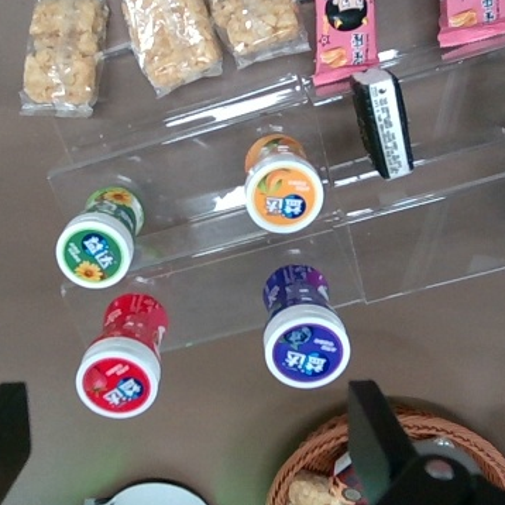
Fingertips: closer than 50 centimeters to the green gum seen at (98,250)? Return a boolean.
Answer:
True
